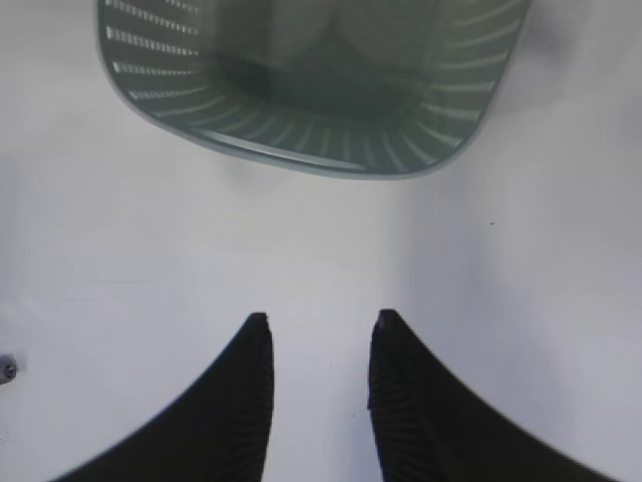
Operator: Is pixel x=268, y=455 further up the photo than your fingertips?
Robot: No.
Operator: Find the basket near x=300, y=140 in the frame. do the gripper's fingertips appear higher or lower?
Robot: Lower.
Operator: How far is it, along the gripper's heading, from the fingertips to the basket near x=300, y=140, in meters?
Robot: 0.125 meters.
